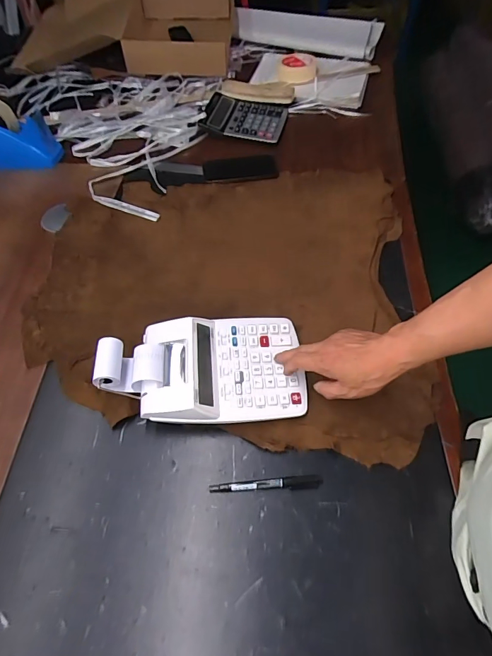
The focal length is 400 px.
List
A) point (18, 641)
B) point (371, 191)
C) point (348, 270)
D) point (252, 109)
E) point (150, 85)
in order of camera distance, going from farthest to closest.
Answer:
point (150, 85)
point (252, 109)
point (371, 191)
point (348, 270)
point (18, 641)

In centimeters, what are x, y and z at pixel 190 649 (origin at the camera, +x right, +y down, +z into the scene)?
(-5.8, 33.6, 41.8)

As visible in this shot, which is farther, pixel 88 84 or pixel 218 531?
pixel 88 84

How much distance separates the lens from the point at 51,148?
939 millimetres

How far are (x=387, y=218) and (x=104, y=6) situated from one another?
1.217 meters

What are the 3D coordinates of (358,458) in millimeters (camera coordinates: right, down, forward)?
(145, 169, 518)

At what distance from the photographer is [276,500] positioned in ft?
1.632

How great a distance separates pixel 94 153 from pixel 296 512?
897 millimetres

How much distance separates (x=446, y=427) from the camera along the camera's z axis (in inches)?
21.51

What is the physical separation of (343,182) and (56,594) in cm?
83.8

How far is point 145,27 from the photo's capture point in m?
1.345

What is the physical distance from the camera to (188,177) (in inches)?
34.54

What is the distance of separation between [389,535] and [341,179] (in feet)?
2.240

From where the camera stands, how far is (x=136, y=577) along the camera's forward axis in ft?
1.491

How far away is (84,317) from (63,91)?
822 mm

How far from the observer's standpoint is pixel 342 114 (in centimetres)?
101.2

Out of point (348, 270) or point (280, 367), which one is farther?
point (348, 270)

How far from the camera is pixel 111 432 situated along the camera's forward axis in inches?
21.73

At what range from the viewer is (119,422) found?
0.555 metres

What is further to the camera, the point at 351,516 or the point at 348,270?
the point at 348,270

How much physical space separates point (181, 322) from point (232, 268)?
17.6cm

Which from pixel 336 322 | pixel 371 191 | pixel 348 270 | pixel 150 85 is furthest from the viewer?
pixel 150 85

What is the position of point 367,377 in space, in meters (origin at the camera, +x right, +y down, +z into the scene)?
(0.142, 0.058, 0.464)
